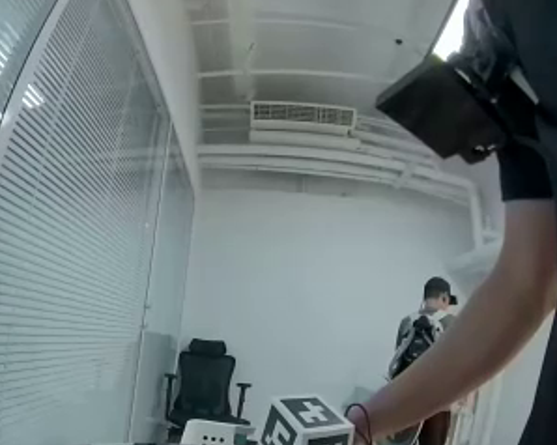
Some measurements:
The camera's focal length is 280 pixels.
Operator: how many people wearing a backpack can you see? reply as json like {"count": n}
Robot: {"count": 1}
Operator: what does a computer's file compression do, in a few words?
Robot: makes files take up less space
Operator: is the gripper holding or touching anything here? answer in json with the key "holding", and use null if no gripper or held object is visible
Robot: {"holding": null}
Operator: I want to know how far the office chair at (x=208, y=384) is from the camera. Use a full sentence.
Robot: The range from the camera to the office chair at (x=208, y=384) is 2.12 meters.
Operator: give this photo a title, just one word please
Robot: office
